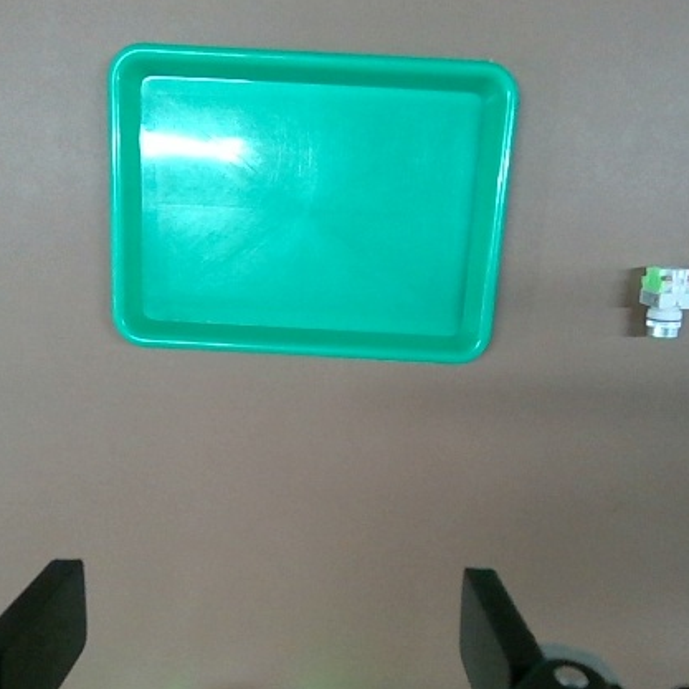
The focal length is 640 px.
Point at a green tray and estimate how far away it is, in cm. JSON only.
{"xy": [306, 202], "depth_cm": 56.6}
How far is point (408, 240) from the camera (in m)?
0.573
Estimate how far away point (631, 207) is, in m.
0.566
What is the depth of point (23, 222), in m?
0.572
